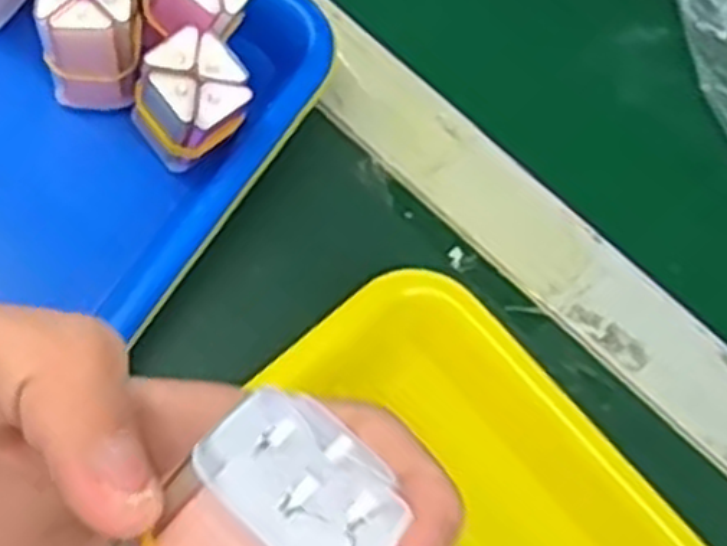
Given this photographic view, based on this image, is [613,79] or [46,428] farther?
[613,79]

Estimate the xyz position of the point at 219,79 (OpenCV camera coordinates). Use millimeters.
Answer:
(-52, -69, 353)

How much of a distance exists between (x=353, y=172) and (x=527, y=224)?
0.075m

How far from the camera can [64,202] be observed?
1.294ft

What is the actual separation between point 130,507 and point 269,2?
0.928 feet

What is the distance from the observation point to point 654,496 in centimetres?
42.0

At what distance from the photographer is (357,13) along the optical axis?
1.545ft

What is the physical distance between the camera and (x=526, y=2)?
0.498m

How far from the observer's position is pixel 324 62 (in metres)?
0.405

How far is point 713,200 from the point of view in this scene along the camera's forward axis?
490 millimetres

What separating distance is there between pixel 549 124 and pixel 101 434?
363 mm

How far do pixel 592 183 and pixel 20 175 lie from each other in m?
0.253

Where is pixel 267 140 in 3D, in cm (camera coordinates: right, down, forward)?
(-3.8, -5.2, 38.8)

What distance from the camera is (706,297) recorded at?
0.470m

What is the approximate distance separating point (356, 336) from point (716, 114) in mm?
201

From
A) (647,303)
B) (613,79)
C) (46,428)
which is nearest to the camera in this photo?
(46,428)

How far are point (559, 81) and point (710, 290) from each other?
0.112m

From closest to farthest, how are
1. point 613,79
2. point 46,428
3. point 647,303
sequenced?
1. point 46,428
2. point 647,303
3. point 613,79

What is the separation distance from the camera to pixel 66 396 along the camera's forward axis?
0.509 ft

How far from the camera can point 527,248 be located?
44.7 cm

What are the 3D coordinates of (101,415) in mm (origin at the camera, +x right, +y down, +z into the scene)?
(-42, 23, 157)

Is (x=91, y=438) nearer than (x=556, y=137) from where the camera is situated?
Yes
